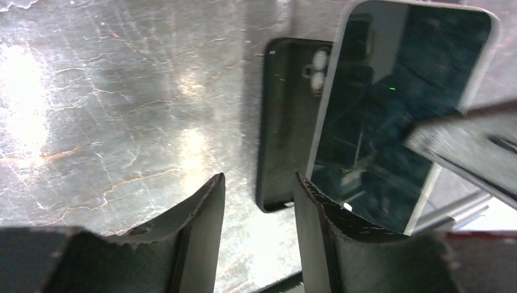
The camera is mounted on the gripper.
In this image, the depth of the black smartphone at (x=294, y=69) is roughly 21 cm.
